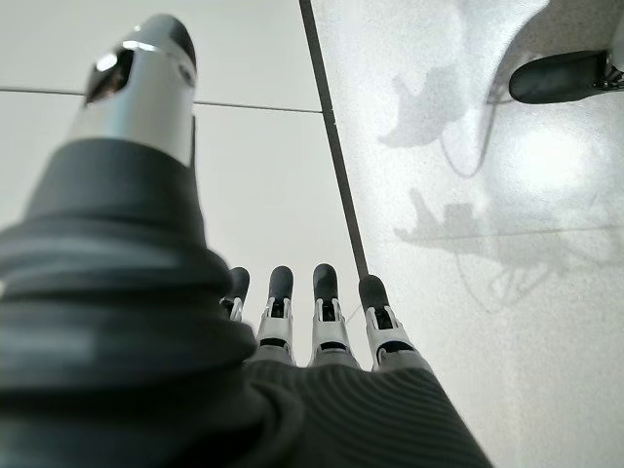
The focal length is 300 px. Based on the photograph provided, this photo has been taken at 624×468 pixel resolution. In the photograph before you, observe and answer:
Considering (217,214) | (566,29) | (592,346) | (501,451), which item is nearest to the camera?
(217,214)

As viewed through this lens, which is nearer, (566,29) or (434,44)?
(566,29)

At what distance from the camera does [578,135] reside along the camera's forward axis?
0.486 m

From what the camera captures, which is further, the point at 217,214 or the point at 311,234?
the point at 311,234

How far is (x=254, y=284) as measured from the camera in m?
0.404

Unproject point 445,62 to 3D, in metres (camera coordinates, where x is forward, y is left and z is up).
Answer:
(0.547, -0.269, 0.268)

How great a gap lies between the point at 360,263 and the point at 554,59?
1.526 ft

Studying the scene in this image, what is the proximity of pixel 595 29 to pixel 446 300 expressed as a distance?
501 millimetres

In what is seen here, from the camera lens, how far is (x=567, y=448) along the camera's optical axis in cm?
59.9

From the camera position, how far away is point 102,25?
295 millimetres

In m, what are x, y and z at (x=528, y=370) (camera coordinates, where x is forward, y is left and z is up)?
(0.610, -0.459, -0.297)

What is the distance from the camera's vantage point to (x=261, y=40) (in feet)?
1.559

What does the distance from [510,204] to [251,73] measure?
1.615 feet

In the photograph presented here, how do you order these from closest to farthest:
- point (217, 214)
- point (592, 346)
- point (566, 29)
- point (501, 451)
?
point (217, 214) → point (566, 29) → point (592, 346) → point (501, 451)

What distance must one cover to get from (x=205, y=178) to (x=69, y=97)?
14.1 centimetres

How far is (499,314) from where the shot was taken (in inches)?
24.03

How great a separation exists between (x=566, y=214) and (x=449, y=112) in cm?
25.3

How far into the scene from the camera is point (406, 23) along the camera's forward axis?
56.1 cm

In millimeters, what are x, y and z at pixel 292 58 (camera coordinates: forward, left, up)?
(533, -4, 271)

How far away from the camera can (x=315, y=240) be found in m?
0.531

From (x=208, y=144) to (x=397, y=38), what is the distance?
1.406ft

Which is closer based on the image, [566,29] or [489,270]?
[566,29]

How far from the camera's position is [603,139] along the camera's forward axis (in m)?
0.474
